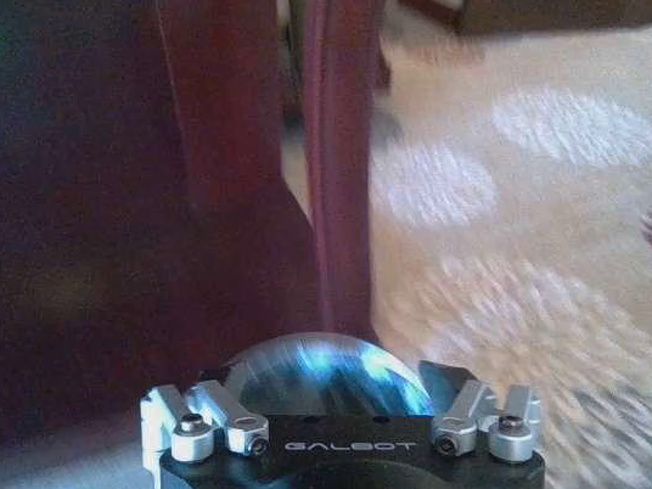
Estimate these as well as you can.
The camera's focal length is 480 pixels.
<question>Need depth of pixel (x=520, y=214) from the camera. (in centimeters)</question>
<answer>90.6</answer>
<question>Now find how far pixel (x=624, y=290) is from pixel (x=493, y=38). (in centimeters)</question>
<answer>112.9</answer>
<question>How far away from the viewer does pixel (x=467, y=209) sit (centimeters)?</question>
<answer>91.3</answer>
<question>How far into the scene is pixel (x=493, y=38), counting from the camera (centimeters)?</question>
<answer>160.1</answer>
